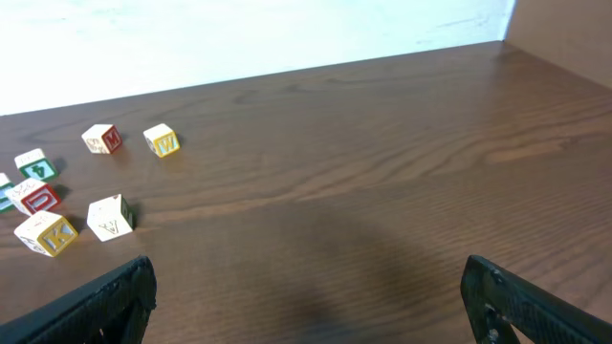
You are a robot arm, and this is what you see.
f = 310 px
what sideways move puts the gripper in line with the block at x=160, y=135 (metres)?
0.188 m to the left.
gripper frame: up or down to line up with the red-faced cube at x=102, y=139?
Down.
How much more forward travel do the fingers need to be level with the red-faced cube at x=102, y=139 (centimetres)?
~32.2 cm.
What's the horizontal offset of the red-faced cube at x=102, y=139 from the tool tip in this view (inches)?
10.7 in to the left.
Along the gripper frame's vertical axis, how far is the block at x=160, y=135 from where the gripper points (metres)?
0.054 m down.
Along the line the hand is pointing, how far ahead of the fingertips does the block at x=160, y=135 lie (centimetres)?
~31.2 cm.
